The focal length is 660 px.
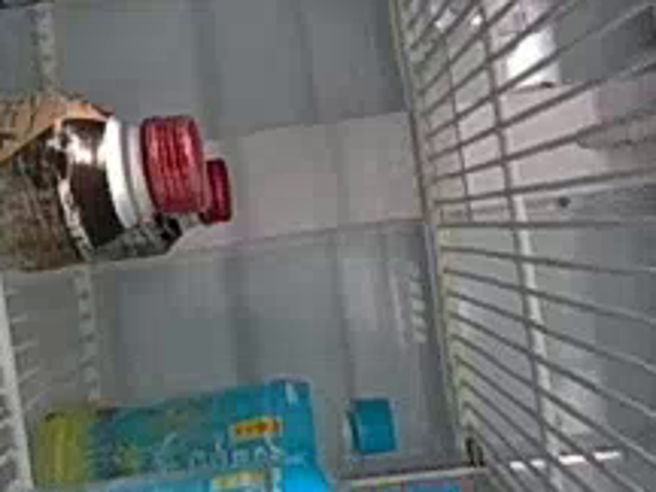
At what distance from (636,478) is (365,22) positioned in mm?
379

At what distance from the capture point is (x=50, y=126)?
21.6 centimetres

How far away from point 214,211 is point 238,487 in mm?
181

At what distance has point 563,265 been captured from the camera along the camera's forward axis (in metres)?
0.300

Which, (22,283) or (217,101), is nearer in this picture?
(22,283)

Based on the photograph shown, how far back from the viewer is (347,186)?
0.516m

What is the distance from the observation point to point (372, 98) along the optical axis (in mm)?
534

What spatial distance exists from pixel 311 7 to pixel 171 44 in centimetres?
11.6

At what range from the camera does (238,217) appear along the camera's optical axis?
0.513 m

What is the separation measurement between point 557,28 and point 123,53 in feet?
1.125

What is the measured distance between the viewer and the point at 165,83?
519mm

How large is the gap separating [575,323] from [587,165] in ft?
0.402

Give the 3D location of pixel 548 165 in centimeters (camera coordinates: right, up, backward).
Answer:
(16.3, 6.1, -52.7)

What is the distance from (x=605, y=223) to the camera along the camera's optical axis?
0.258 metres

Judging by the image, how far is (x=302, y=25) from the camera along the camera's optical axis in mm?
527

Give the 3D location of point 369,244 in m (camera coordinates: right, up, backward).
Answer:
(0.030, 0.001, -0.538)

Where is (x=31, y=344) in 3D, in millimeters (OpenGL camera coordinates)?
(-186, -62, -393)

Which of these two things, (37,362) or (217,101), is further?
(217,101)

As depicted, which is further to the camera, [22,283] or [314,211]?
[314,211]

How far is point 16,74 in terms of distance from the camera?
446 millimetres

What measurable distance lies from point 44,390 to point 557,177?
401 millimetres
